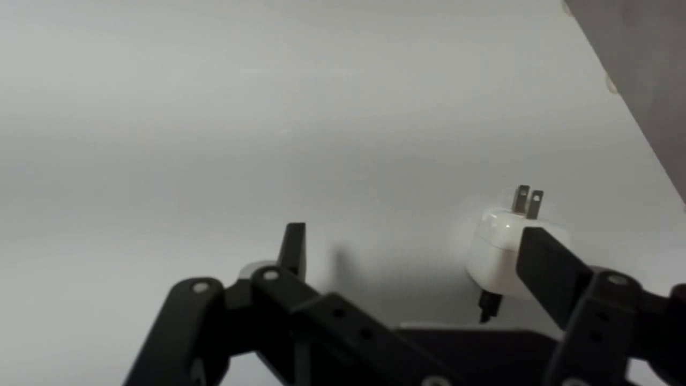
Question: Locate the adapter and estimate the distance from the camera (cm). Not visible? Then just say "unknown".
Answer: column 491, row 257, 24.9 cm

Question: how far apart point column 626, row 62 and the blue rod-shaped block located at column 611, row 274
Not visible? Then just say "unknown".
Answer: unknown

